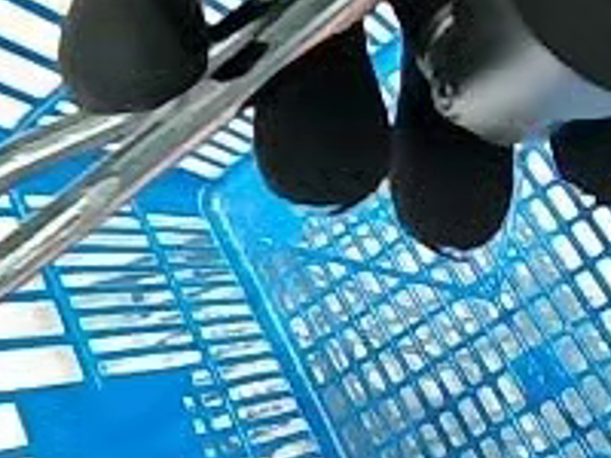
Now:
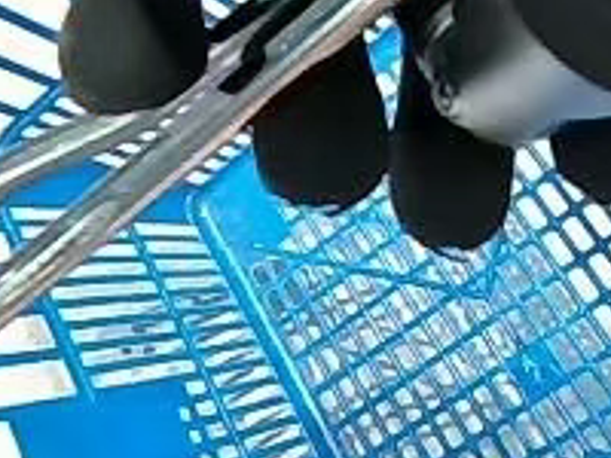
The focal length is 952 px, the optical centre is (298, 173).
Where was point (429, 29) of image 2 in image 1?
on the gripper
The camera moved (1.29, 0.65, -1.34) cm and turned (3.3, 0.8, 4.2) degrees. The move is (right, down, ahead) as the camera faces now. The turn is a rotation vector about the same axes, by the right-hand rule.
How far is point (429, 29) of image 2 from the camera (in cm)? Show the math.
Match in image 1: it moves with the camera, so can't triangulate
Depth by eye ≈ 11.2 cm
